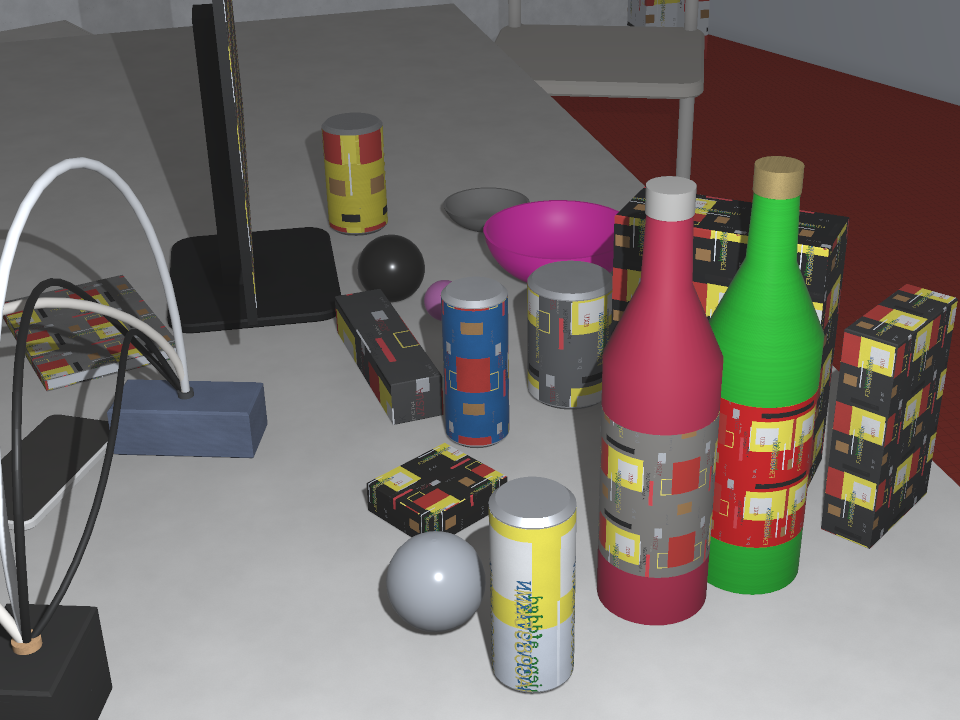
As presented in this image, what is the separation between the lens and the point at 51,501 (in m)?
1.065

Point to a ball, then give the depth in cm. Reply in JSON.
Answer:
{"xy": [391, 267], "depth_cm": 133.7}

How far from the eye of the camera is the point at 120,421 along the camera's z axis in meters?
1.119

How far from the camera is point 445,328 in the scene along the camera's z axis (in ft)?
3.587

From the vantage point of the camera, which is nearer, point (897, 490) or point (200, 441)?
point (897, 490)

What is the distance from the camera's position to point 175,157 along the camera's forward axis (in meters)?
1.763

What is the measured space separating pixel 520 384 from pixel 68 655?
52.1 centimetres

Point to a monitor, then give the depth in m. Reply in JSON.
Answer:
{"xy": [279, 254], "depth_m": 1.463}

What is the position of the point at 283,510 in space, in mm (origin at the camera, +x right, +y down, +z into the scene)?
(-151, 115, 1061)

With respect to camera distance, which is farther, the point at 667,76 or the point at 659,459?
the point at 667,76

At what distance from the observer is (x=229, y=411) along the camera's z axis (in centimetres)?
110.9

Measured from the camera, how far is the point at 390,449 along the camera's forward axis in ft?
3.726

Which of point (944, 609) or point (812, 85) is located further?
point (812, 85)

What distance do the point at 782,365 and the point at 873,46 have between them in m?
3.499

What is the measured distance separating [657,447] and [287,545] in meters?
0.308

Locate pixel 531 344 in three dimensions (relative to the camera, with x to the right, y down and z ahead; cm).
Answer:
(4.4, -1.3, 117.8)

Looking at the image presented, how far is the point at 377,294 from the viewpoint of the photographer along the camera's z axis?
1.304 m

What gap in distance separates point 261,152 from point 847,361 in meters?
1.013

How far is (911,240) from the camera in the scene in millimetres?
3099
